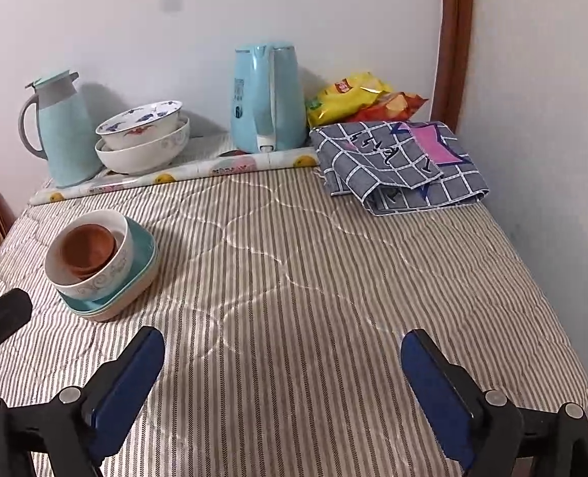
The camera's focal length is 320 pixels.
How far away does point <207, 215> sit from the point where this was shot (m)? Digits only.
0.453
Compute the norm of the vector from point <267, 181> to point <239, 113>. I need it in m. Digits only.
0.140
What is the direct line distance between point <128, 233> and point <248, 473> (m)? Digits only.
0.276
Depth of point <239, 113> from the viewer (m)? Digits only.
0.526
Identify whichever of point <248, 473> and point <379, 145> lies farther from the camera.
point <379, 145>
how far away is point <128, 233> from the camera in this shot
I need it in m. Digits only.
0.320
